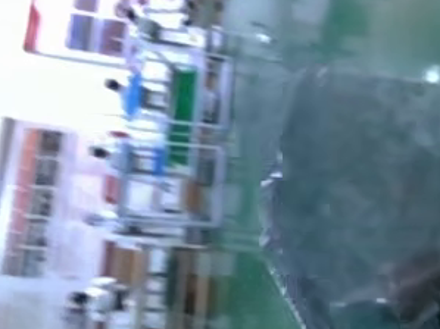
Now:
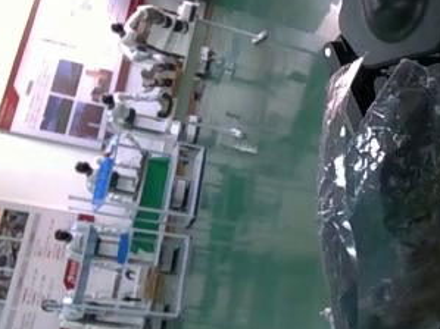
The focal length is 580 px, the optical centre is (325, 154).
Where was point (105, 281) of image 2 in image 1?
[144, 194]
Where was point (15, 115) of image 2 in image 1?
[41, 35]
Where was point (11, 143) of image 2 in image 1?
[40, 63]
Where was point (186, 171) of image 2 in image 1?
[214, 82]
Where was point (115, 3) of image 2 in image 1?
out of view
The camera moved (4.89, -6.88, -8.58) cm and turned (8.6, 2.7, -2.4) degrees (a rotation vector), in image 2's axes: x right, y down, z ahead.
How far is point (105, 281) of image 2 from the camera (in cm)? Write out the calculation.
In image 1: (144, 194)
Lens distortion: small
With the camera's turn undone = (144, 194) rotated by (-8.6, -2.7, 2.4) degrees = (106, 276)
Parallax in y = 276 - 281 = -5 px, too small to triangulate
Depth ~ 566.1 cm
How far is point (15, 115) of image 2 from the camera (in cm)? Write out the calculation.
In image 1: (41, 35)
Lens distortion: small
With the camera's turn undone = (41, 35) rotated by (-8.6, -2.7, 2.4) degrees = (16, 110)
Parallax in y = 110 - 115 = -5 px, too small to triangulate
Depth ~ 630.4 cm
